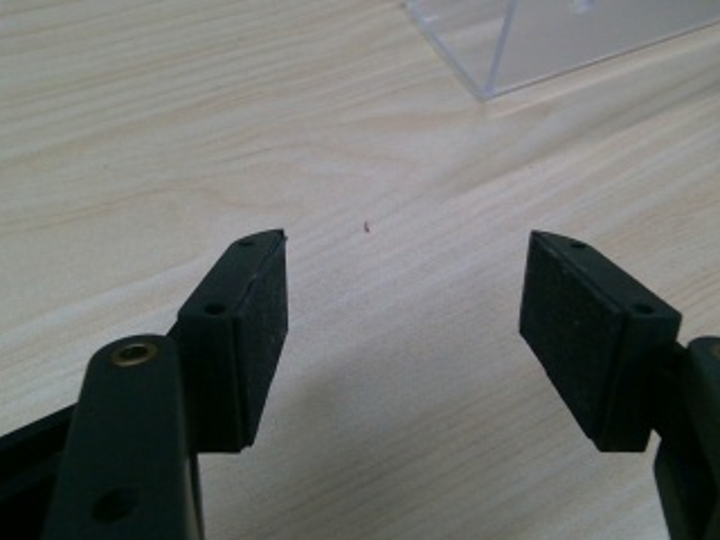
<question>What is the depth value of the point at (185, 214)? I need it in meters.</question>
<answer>0.15 m.</answer>
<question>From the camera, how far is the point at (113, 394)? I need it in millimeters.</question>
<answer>62 mm.</answer>
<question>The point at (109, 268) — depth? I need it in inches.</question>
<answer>6 in.</answer>
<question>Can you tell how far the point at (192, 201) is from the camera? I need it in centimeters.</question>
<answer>15 cm.</answer>
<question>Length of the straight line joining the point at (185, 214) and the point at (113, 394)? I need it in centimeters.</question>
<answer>10 cm.</answer>
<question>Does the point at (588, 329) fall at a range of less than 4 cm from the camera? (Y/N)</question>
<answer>N.</answer>
